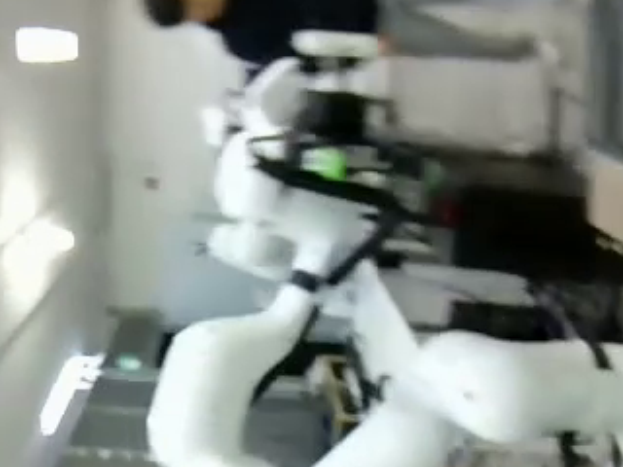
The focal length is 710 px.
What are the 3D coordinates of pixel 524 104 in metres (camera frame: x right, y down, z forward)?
(0.968, -0.595, 3.107)

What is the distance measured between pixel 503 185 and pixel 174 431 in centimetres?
138.9

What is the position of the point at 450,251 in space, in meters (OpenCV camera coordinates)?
(0.386, 0.044, 1.954)

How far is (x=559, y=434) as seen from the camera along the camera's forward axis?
0.822 m

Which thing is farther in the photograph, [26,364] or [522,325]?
[26,364]

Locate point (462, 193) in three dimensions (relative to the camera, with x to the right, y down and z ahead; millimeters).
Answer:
(406, -112, 1891)

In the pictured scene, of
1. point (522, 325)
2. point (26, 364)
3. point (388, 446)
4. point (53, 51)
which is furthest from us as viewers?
point (53, 51)

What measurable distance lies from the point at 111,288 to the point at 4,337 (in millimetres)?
2370

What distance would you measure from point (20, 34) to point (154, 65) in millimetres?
1923

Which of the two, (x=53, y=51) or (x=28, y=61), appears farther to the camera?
(x=53, y=51)

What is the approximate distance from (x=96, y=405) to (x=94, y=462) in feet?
1.857

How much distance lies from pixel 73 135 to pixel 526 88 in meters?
2.914

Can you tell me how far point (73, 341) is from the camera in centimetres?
456.8

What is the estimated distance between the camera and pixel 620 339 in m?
2.392

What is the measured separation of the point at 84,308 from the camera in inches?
190.62

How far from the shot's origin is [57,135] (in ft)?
13.686

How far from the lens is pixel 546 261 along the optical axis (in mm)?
2004

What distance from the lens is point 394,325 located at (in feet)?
8.027

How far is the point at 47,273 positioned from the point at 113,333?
4.462 ft

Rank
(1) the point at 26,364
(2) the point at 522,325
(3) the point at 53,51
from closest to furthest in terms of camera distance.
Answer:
(2) the point at 522,325 → (1) the point at 26,364 → (3) the point at 53,51

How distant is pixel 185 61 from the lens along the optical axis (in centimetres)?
540.1

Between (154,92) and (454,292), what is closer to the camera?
(454,292)

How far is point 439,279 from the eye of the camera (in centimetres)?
310.2
